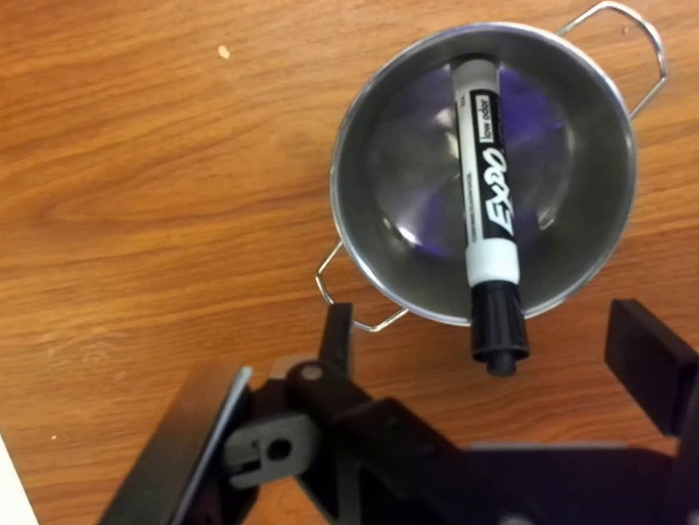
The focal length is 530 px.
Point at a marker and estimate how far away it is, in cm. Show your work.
Location: (483, 168)
Endpoints: (465, 218), (512, 215)
Apparent span = sqrt((512 - 465)^2 + (218 - 215)^2) = 47 px
Real span ≈ 1.5 cm
Distance = focal length * real span / apparent span = 530 * 1.5 / 47 = 16.9 cm
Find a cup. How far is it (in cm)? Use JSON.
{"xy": [362, 174], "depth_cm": 22.2}
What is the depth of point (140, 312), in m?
0.28
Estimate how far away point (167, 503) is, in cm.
7.6
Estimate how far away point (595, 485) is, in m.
0.08
